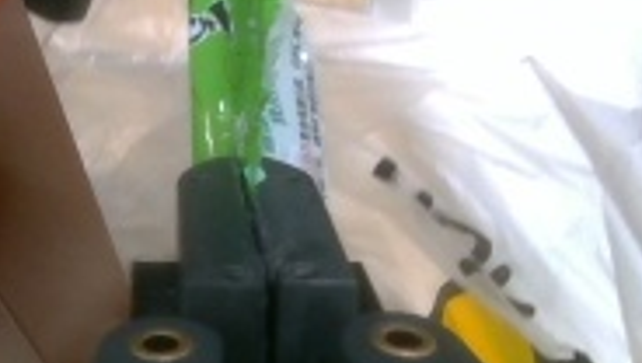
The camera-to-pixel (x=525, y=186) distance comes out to 9.7 inches.
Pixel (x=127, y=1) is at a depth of 10.4 inches.
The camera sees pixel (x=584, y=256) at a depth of 8.6 inches.
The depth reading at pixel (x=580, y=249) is 8.6 inches.
